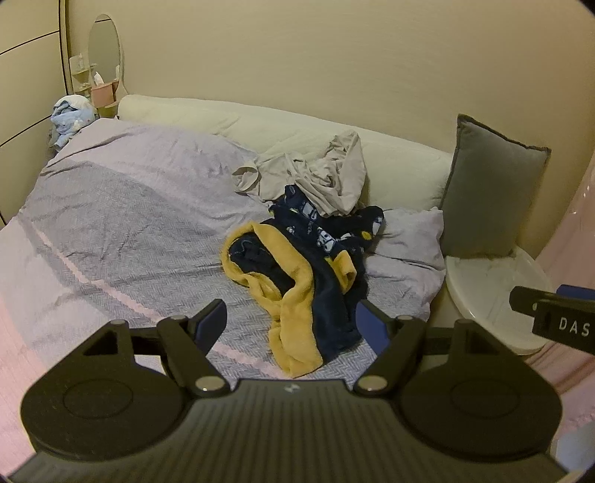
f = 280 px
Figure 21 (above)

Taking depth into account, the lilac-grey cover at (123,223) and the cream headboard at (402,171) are 0.808 m apart.
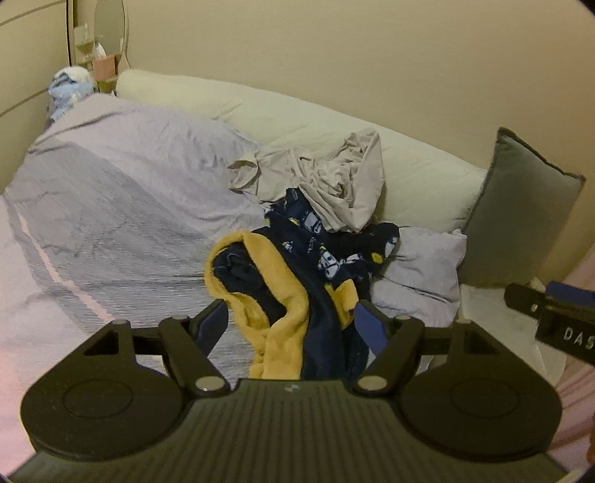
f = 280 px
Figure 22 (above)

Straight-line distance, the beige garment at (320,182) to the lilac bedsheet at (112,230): 0.493 m.
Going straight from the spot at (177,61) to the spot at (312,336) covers 1.085 m.
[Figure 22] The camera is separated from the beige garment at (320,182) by 0.592 m.
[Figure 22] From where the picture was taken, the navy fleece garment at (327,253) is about 0.526 m away.
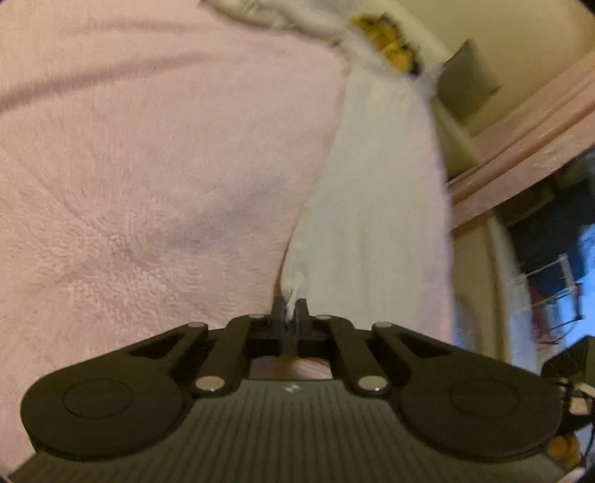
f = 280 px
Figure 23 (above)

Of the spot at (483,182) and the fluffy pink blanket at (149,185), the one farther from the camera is the spot at (483,182).
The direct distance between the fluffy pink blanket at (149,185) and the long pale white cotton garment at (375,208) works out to 0.226 m.
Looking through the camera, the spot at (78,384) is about 0.048 m away.
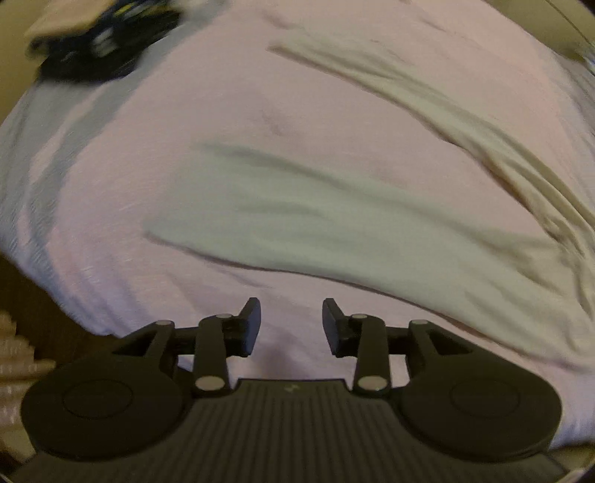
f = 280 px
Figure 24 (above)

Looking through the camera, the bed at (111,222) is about 0.251 m away.
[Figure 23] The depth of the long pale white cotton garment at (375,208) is 0.292 m.
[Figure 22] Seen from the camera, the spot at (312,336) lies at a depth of 0.455 m.
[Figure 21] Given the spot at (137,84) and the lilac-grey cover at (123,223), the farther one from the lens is the spot at (137,84).
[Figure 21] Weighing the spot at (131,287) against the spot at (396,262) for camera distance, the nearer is the spot at (131,287).
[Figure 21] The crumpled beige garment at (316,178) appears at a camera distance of 0.709 m.
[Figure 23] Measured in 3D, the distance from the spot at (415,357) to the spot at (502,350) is 0.991 m.
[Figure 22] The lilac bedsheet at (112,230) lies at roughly 0.535 m from the camera.
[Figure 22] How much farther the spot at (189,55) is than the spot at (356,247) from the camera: 0.217 m.
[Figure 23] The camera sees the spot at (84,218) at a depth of 0.123 m.
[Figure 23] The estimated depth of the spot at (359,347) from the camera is 0.082 m.
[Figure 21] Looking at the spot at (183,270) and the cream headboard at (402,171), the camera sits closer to the spot at (183,270).
